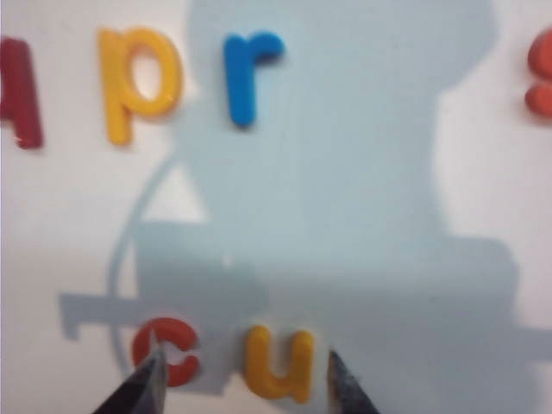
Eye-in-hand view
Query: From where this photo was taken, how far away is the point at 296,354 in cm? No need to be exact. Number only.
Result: 13
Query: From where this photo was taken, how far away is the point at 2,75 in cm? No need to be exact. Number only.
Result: 12
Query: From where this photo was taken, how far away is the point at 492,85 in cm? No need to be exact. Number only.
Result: 11
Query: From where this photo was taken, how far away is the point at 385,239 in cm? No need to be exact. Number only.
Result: 12
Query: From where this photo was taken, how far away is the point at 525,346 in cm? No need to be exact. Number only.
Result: 12
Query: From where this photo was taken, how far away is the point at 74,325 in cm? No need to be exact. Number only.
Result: 14
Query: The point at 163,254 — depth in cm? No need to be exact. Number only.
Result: 13
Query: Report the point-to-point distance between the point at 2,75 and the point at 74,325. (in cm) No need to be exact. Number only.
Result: 9
